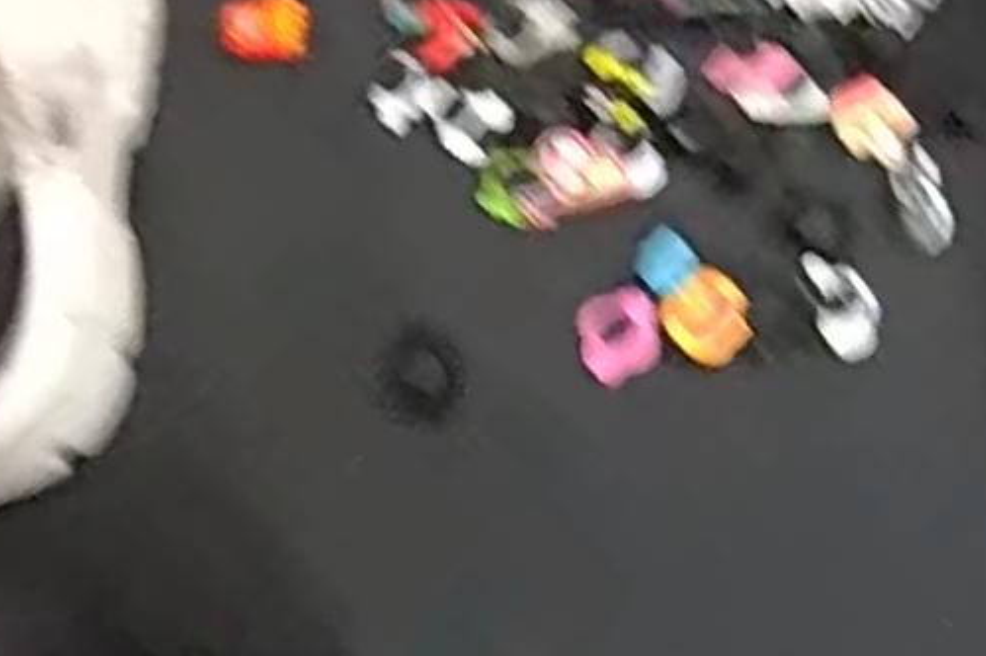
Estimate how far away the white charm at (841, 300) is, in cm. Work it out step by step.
Edges: (813, 251), (848, 364)
Real span ≈ 3.7 cm
Apparent span = sqrt((848 - 813)^2 + (364 - 251)^2) = 118 px
Focal length ≈ 1330 px
Depth = focal length * real span / apparent span = 1330 * 3.7 / 118 = 41.7 cm
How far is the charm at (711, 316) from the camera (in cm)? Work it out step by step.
Edges: (679, 286), (737, 357)
Real span ≈ 2.8 cm
Apparent span = sqrt((737 - 679)^2 + (357 - 286)^2) = 92 px
Depth = focal length * real span / apparent span = 1330 * 2.8 / 92 = 40.5 cm
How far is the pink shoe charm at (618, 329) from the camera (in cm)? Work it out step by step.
Edges: (620, 285), (619, 388)
Real span ≈ 3.2 cm
Apparent span = sqrt((620 - 619)^2 + (388 - 285)^2) = 103 px
Depth = focal length * real span / apparent span = 1330 * 3.2 / 103 = 41.3 cm
